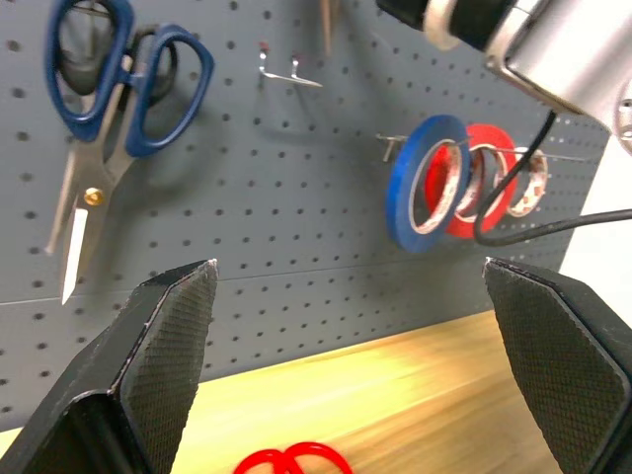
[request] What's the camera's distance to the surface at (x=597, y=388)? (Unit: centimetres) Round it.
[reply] approximately 6 centimetres
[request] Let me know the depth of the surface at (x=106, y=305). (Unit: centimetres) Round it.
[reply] approximately 30 centimetres
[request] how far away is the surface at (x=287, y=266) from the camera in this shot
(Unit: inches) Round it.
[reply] approximately 15 inches
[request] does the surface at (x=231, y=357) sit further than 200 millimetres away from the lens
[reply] yes
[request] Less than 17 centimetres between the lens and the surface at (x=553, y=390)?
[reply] yes
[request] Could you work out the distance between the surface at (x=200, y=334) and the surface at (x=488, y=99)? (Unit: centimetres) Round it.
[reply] approximately 45 centimetres
